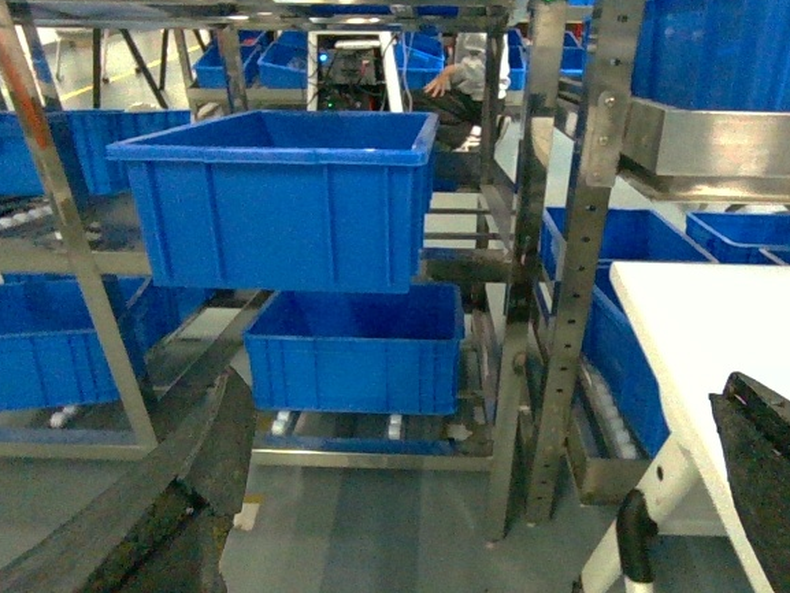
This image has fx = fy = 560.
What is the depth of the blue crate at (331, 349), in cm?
104.2
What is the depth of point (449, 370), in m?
1.040
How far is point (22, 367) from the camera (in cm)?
102.4
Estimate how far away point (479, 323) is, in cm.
144.7
